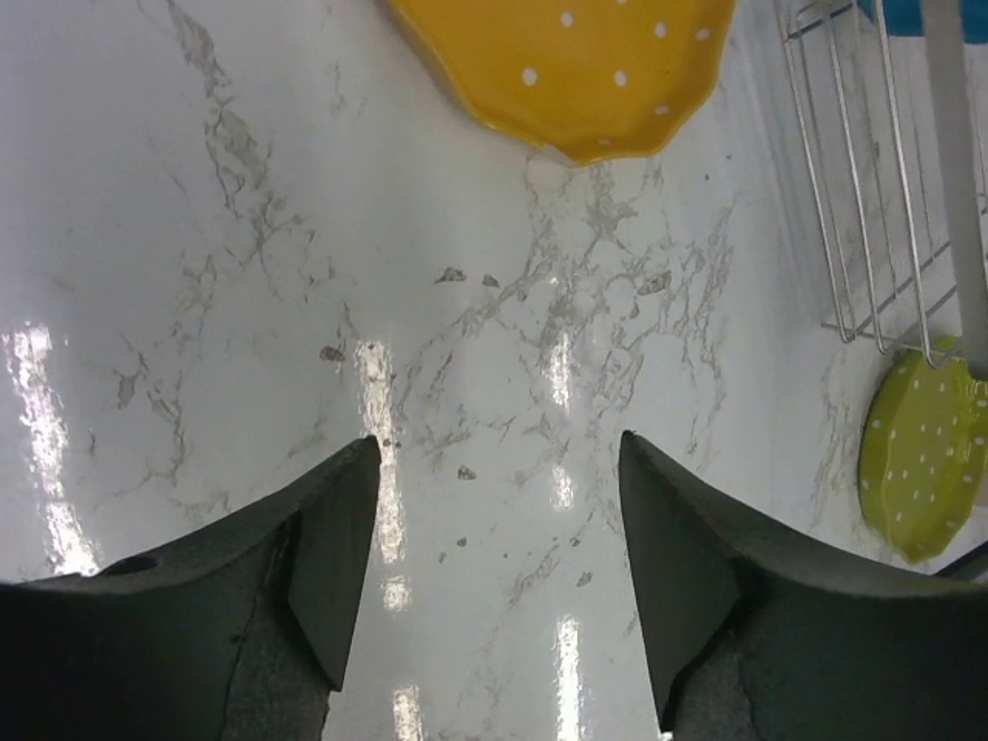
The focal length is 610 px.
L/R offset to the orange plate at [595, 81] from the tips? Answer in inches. In the left-right direction, the orange plate at [595, 81] is displaced from the claw by 2 in right.
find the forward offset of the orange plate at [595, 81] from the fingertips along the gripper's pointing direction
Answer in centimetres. For the fingertips to be even with the orange plate at [595, 81], the arm must advance 20 cm.
